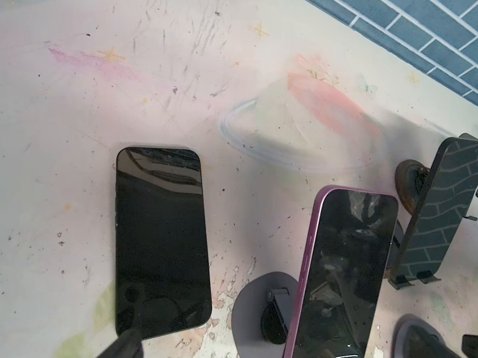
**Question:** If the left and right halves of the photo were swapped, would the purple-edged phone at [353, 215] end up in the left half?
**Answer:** yes

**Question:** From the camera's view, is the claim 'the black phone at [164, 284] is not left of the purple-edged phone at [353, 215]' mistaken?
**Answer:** yes

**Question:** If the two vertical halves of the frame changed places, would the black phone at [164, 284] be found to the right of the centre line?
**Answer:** yes

